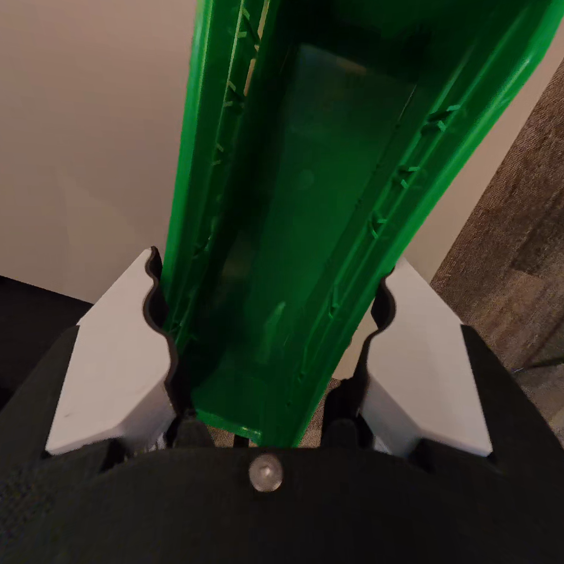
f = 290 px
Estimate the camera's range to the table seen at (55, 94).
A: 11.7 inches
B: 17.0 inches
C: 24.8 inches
A

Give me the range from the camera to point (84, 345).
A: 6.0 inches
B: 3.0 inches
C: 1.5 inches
B

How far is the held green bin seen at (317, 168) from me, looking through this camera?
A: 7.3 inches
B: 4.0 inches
A

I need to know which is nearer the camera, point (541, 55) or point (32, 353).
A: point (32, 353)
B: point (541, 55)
B

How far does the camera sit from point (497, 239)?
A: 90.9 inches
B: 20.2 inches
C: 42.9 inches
C

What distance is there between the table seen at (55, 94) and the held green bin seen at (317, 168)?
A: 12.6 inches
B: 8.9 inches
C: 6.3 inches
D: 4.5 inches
A

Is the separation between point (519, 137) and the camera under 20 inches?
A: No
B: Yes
A

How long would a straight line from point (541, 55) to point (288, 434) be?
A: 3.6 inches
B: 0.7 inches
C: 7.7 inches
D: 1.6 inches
C

